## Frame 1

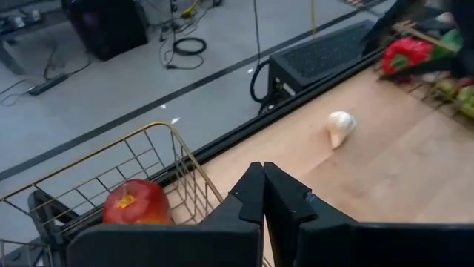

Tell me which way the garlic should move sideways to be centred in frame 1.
left

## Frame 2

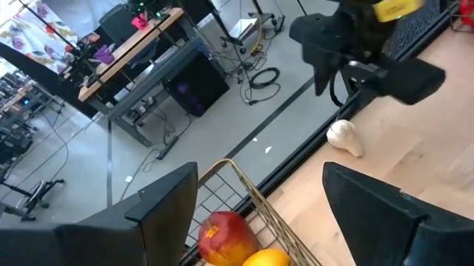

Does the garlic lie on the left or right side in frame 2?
right

